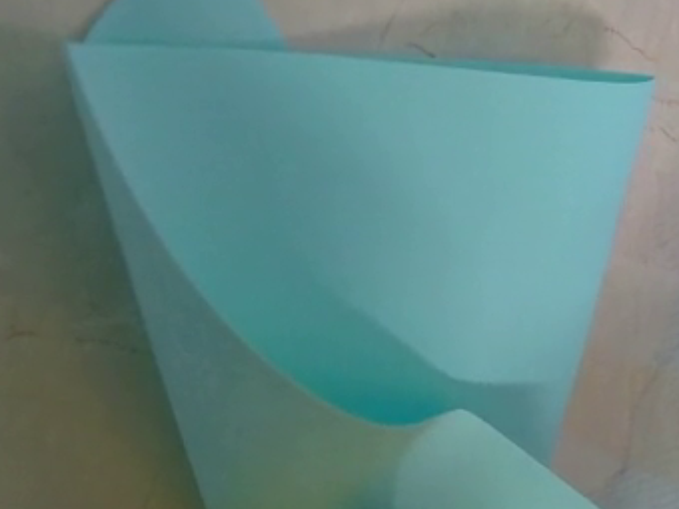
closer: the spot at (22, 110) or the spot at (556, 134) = The spot at (22, 110).
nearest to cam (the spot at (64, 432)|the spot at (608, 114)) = The spot at (64, 432).
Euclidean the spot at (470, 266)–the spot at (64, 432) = 4.8cm.
